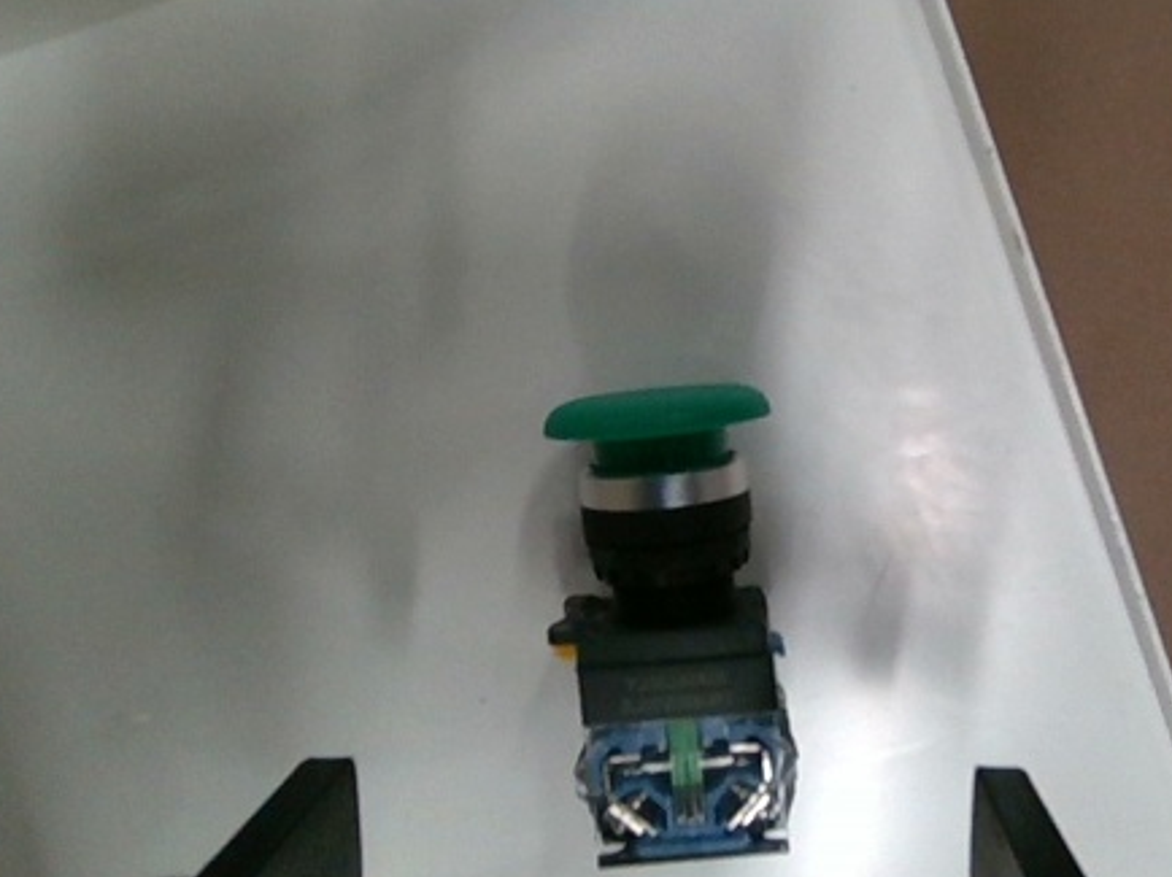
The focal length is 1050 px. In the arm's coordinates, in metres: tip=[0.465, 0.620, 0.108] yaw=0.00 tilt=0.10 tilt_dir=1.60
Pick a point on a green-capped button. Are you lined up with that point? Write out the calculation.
Green-capped button: at (665, 570)
Spot straight below the gripper: (680, 760)
Gap right in the picture ≈ -0.002 m
Gap up in the picture ≈ 0.033 m
Picture right, in the arm's axes = (cos(yaw), sin(yaw)) = (cos(0.00), sin(0.00)) = (1.000, 0.000)
Picture up, in the arm's axes = (-sin(yaw), cos(yaw)) = (0.000, 1.000)
Move = gap right × picture right + gap up × picture up = -0.002 × (1.000, 0.000) + 0.033 × (0.000, 1.000) = (-0.002, 0.033) m
New position = tip + move = (0.465, 0.620) + (-0.002, 0.033) = (0.463, 0.653) m
Distance to move = √((-0.002)² + 0.033²) = 0.033 m
Lined up (within 0.02 m)? 0.033 ≥ 0.02, so no
